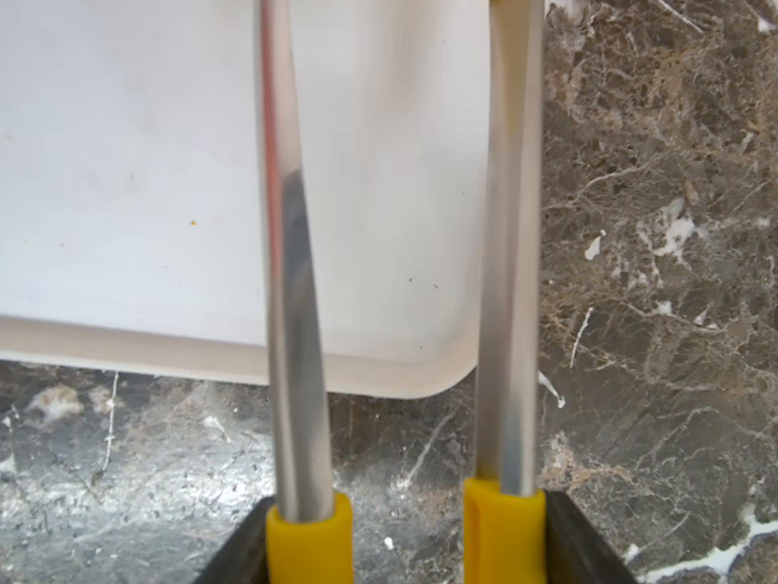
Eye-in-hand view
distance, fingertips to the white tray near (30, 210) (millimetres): 149
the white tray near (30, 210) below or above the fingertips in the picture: above
